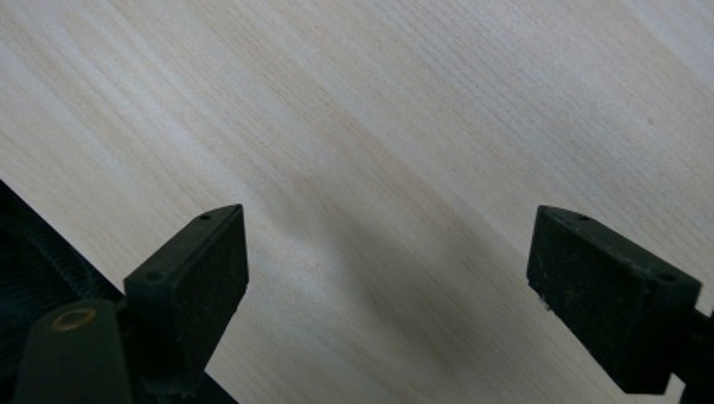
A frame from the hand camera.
The distance between the camera and pixel (553,305) comes out to 8.7 cm.
Pixel (698,273) appears at a camera distance of 12.1 cm.
The camera depth at pixel (91,196) is 13.7 cm.
The depth of pixel (632,293) is 6.4 cm.
In this image, the depth of pixel (162,288) is roughly 6.1 cm.
The depth of pixel (354,22) is 12.1 cm.
From the lens, pixel (524,281) is about 12.6 cm away.
